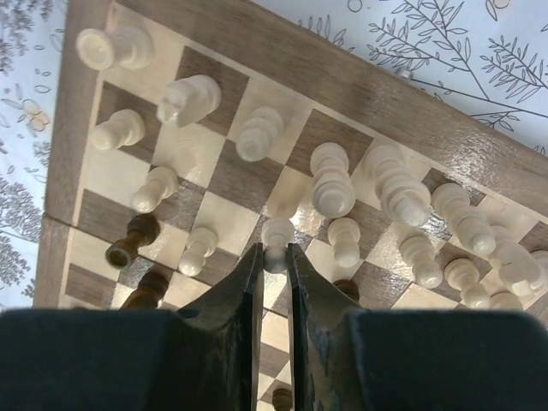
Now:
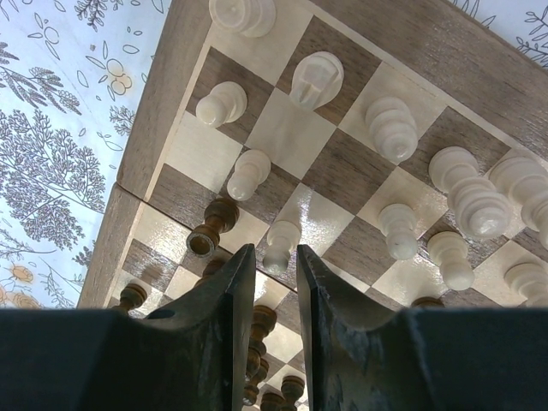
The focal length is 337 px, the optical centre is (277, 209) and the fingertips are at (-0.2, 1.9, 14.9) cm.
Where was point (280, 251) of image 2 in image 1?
[197, 254]
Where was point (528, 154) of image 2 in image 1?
[389, 142]
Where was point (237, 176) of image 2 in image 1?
[143, 192]
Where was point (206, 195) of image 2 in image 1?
[128, 213]
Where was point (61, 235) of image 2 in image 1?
[6, 271]
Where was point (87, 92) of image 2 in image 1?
[9, 131]
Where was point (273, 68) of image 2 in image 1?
[160, 93]
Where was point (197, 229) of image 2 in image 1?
[115, 244]
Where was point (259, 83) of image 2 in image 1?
[152, 108]
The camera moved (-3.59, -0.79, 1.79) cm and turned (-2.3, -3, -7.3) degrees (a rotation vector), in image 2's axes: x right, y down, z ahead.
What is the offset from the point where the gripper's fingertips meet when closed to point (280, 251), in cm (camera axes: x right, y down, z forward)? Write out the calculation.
In image 1: (197, 254)
Lens distortion: small
Corrected for the turn = (197, 254) rotated by (2.3, 3, 7.3) degrees = (212, 231)
Shift in x = 212 - 280 = -68 px
Pixels from centre = 212 - 277 = -65 px
Depth = (focal length × move right - pixels from centre × move ahead) / shift = (337 × (-3.59) - (-65) × 1.79) / (-68) = (-1209.83 - (-116.35)) / (-68) = -1093.48 / (-68) = 16.1 cm
Right of the camera = (x - centre x) × depth / focal length = (280 - 277) × 16.1 / 337 = 0.1 cm
Down from the camera = (y - centre y) × depth / focal length = (251 - 209) × 16.1 / 337 = 2.0 cm
Offset = (right, down, depth) - fingertips = (0.1, 2.0, 16.1) - (-0.2, 1.9, 14.9) = (0.3, 0.1, 1.2) cm
Between the fingers? maybe
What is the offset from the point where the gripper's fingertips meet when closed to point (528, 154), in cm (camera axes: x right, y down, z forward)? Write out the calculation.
In image 1: (389, 142)
Lens distortion: small
Corrected for the turn = (389, 142) rotated by (2.3, 3, 7.3) degrees = (419, 143)
Shift in x = 419 - 528 = -109 px
Pixels from centre = 419 - 277 = 142 px
Depth = (focal length × move right - pixels from centre × move ahead) / shift = (337 × (-3.59) - 142 × 1.79) / (-109) = (-1209.83 - 254.18) / (-109) = -1464.01 / (-109) = 13.4 cm
Right of the camera ≈ 10.2 cm
Down from the camera ≈ -2.2 cm
Offset = (right, down, depth) - fingertips = (10.2, -2.2, 13.4) - (-0.2, 1.9, 14.9) = (10.4, -4.1, -1.5) cm
Between the fingers? no
